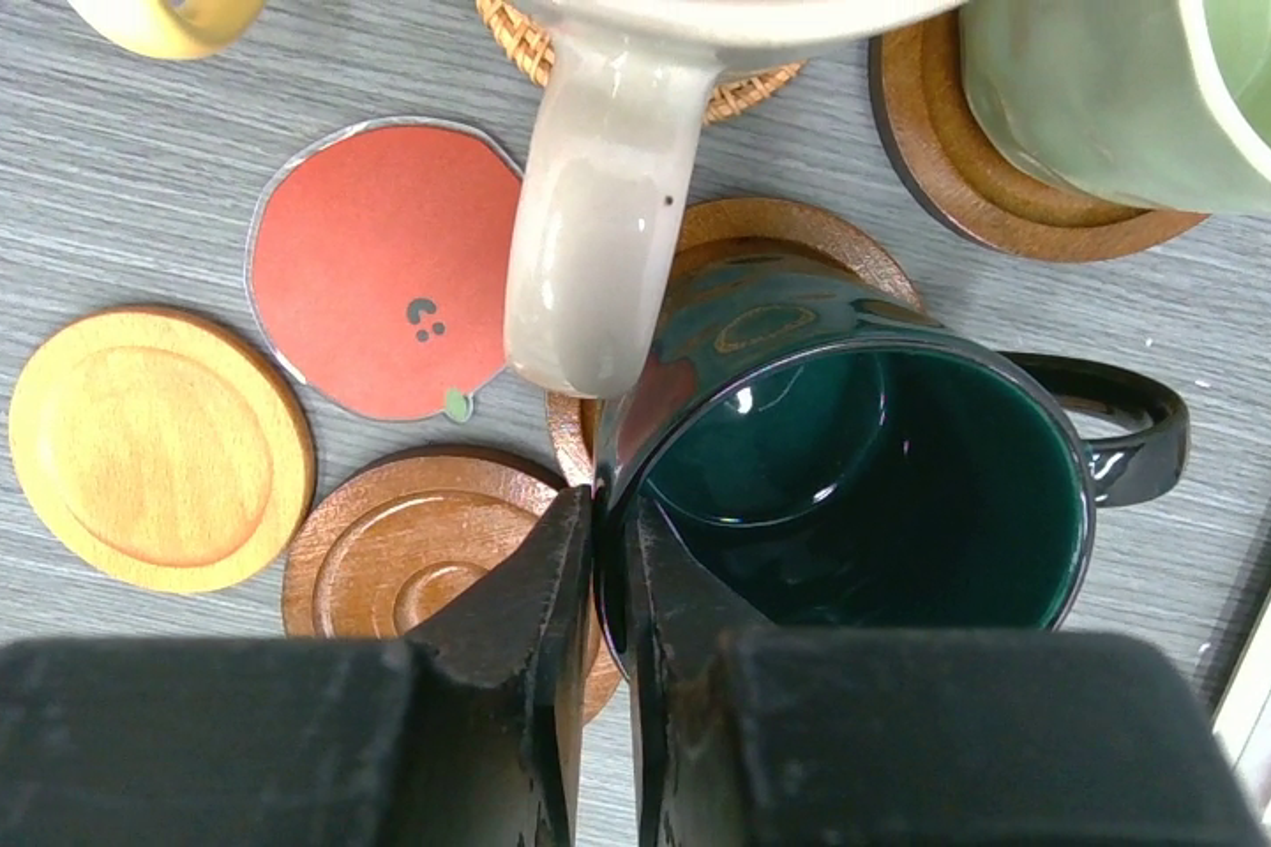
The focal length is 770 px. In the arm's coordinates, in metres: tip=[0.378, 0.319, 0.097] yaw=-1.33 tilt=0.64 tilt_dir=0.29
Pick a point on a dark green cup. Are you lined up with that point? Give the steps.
Dark green cup: at (872, 475)
Going straight down, the gripper lands at: (619, 416)
Error right in the image ~ 0.064 m
Error up in the image ~ -0.004 m
Image right, in the arm's axes = (cos(yaw), sin(yaw)) = (cos(-1.33), sin(-1.33)) = (0.238, -0.971)
Image up, in the arm's axes = (-sin(yaw), cos(yaw)) = (0.971, 0.238)
Move = error right * image right + error up * image up = 0.064 * (0.238, -0.971) + (-0.004) * (0.971, 0.238) = (0.011, -0.063) m
New position = tip + move = (0.378, 0.319) + (0.011, -0.063) = (0.389, 0.256) m
Length of the move = sqrt(0.011**2 + (-0.063)**2) = 0.064 m
Lined up (within 0.02 m)? 0.064 >= 0.02, so no
